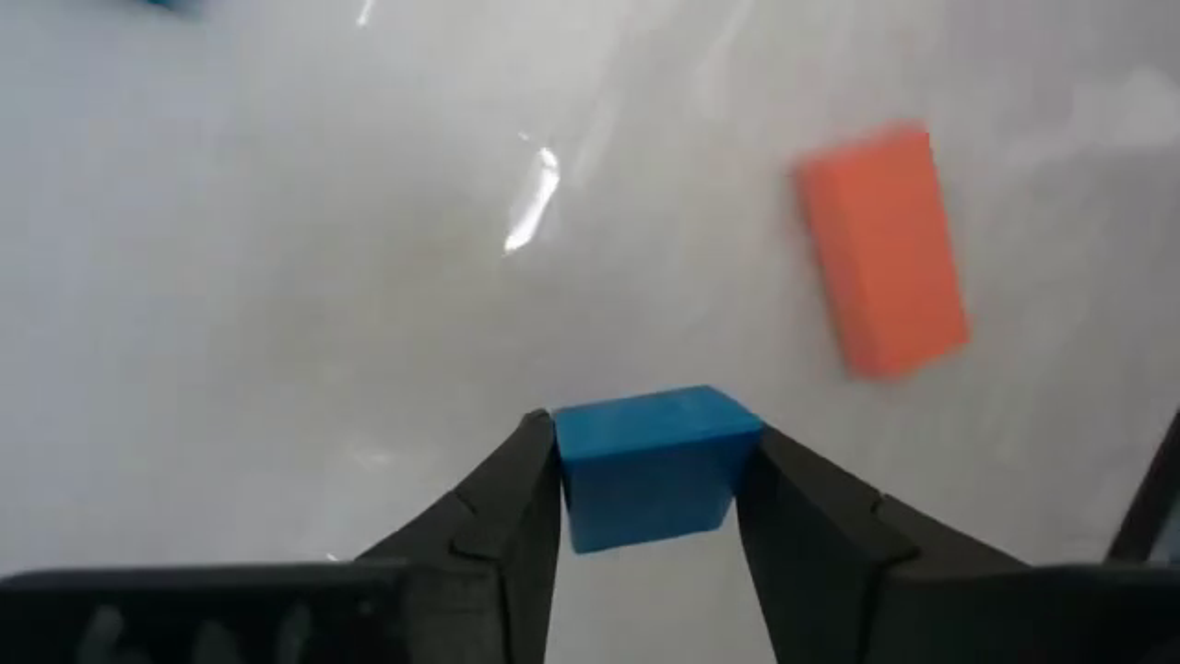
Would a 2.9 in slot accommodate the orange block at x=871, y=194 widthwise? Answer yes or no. Yes
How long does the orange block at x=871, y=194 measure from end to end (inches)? 2.4 in
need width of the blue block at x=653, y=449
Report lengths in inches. 1.1 in
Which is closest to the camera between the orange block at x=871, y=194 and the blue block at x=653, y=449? The blue block
